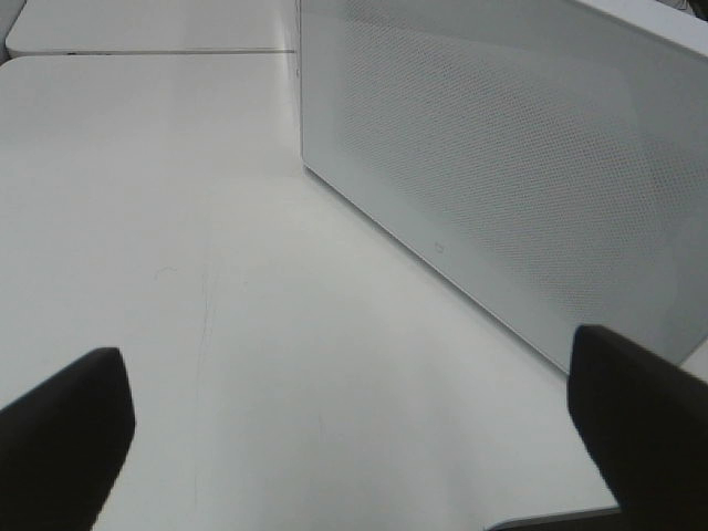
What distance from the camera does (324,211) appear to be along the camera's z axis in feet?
1.689

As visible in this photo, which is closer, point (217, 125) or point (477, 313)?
point (477, 313)

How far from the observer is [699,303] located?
0.286 meters

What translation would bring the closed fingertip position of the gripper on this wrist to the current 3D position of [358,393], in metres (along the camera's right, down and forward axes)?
(0.005, 0.078, 0.273)

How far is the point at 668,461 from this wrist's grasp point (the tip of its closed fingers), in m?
0.060

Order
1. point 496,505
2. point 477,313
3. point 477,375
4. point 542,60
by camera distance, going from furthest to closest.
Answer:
1. point 477,313
2. point 477,375
3. point 496,505
4. point 542,60

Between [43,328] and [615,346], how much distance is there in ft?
1.385

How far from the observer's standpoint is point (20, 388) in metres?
0.383

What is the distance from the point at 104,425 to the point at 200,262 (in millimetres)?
366

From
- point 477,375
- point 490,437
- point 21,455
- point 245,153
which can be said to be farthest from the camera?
point 245,153

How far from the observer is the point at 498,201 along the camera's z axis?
0.363 m

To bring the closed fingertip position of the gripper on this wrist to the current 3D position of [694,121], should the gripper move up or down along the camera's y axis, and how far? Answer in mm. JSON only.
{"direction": "up", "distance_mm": 85}

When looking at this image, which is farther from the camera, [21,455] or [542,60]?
[542,60]

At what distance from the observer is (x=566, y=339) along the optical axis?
38.2 centimetres

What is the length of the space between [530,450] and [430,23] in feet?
0.940

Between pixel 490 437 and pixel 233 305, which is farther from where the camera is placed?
pixel 233 305

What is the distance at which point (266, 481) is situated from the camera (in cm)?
35.0

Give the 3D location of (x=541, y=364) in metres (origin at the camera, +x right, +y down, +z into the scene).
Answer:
(0.145, 0.094, 0.419)

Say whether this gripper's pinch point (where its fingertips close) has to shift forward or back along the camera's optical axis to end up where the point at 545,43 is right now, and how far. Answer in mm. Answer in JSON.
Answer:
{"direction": "forward", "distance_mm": 158}

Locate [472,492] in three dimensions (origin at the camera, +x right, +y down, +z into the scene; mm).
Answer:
(78, 162, 353)

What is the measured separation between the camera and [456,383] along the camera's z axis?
0.404 metres

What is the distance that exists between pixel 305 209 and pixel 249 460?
0.235 meters

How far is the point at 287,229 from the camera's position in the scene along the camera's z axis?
19.57 inches

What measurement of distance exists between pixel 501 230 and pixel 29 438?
1.081 feet

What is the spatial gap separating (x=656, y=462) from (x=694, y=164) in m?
0.204

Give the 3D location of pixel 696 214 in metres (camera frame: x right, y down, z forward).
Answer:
(0.165, -0.013, 0.263)

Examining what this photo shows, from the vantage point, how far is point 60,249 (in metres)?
0.467
